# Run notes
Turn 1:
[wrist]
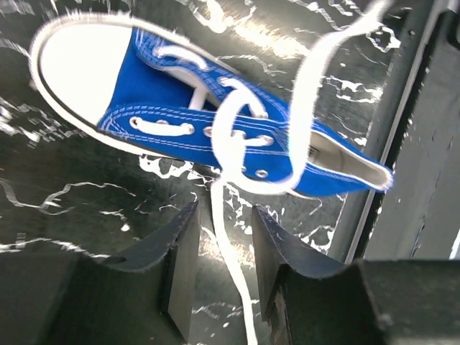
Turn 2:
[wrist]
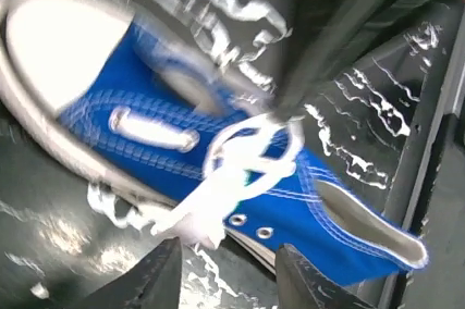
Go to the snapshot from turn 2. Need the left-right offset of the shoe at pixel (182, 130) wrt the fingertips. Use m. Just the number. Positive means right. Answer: -0.025
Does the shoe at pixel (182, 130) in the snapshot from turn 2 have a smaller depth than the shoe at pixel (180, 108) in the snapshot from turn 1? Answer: nope
